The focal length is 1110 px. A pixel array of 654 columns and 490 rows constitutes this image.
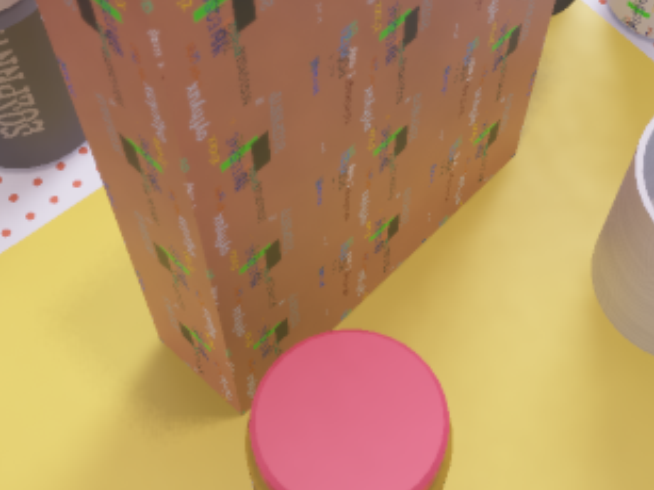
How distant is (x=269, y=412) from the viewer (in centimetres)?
35.2

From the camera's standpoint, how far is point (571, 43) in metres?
0.59

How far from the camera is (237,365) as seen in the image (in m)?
0.45

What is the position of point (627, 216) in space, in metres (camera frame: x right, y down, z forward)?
(0.127, -0.012, 0.461)

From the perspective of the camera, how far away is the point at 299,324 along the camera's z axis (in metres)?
0.47

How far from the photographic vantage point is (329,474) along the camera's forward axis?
13.46 inches

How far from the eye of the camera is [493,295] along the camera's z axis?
20.59 inches

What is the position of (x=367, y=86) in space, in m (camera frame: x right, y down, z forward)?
(0.014, -0.053, 0.369)

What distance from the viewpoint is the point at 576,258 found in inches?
20.92

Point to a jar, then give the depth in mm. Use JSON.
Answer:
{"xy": [348, 463], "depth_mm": 343}

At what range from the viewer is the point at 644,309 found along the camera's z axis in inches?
18.96
